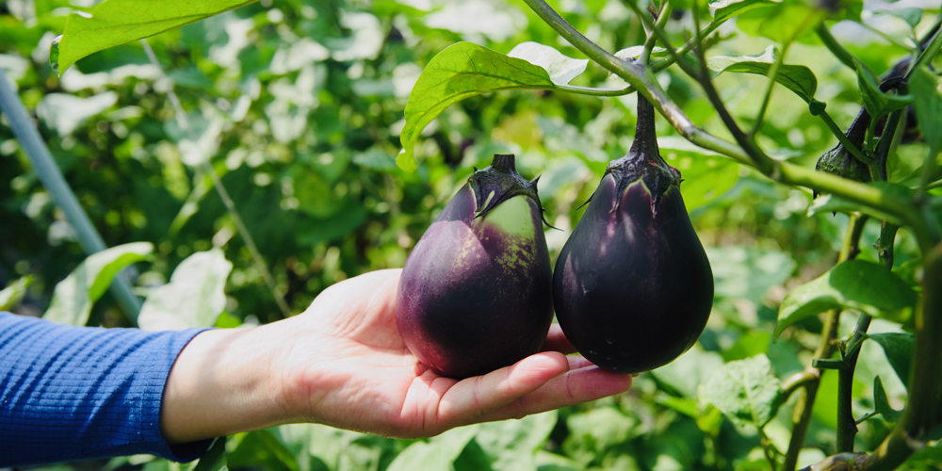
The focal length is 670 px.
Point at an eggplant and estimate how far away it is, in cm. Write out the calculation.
Pixel: (634, 266)
Edges: (626, 371), (645, 100)
Apparent span = √((645 − 626)² + (371 − 100)²) = 272 px
Physical span ≈ 13.5 cm
Depth = focal length × physical span ÷ apparent span = 670 × 13.5 ÷ 272 = 33.3 cm
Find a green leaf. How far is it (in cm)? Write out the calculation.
Pixel: (460, 86)
Edges: (399, 135), (522, 59)
Apparent span = √((522 − 399)² + (135 − 59)²) = 145 px
Physical span ≈ 7.5 cm
Depth = focal length × physical span ÷ apparent span = 670 × 7.5 ÷ 145 = 34.7 cm
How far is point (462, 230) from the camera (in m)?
0.370
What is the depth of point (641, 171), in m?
0.339
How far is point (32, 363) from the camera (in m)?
0.492
